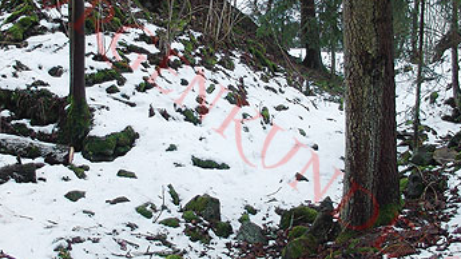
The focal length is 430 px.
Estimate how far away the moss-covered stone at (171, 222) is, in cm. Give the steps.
Edge pixels: (159, 221), (180, 224)
True size ≈ 25.0 cm
Size in the image = sqrt((180 - 159)^2 + (224 - 221)^2) = 21 px
Depth = focal length * true size / size in the image = 430 * 25.0 / 21 = 511.9 cm
